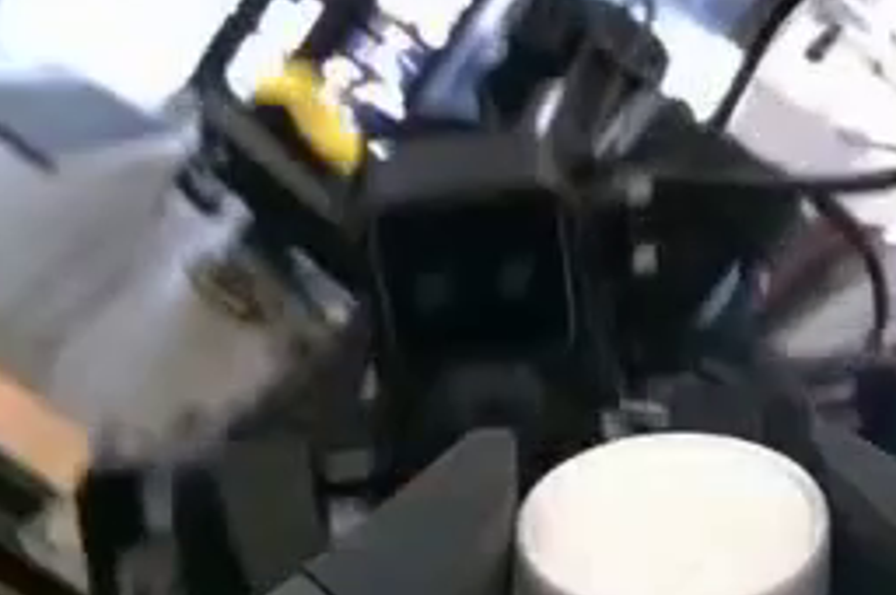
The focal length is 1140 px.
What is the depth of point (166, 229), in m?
3.899
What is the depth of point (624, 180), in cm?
32.7
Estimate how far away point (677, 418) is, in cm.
23.8
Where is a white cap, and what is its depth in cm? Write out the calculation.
Location: (670, 579)
Endpoints: (519, 556), (824, 556)
Span in pixels = 824 − 519 = 305 px
Actual span ≈ 2.4 cm
Distance = focal length × actual span ÷ span in pixels = 1140 × 2.4 ÷ 305 = 9.0 cm
